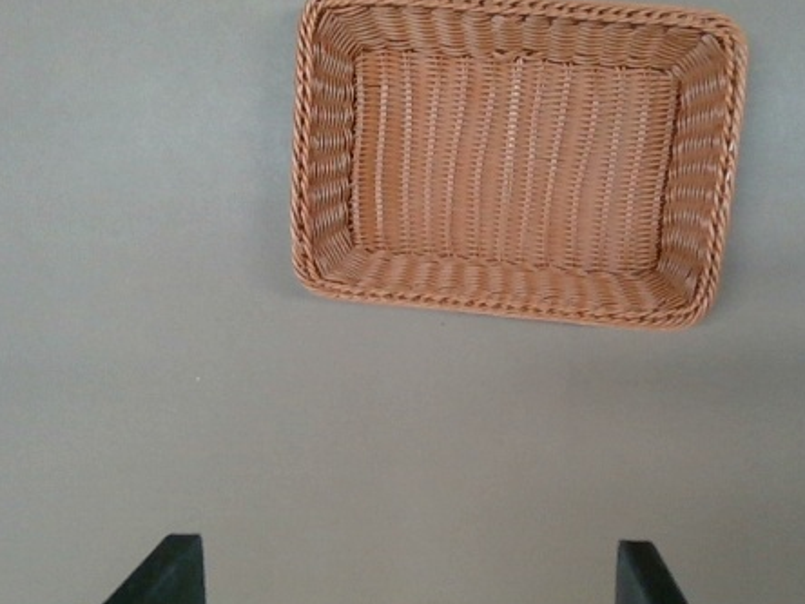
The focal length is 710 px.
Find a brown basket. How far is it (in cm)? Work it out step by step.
Location: (512, 155)
Endpoints: (294, 137), (733, 174)
Size in the image = sqrt((733 - 294)**2 + (174 - 137)**2) = 441 px
Physical size ~ 34.3 cm
Depth = focal length * physical size / size in the image = 710 * 34.3 / 441 = 55.2 cm
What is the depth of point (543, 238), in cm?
61.7
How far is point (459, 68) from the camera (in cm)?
59.4
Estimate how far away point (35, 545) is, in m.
0.703
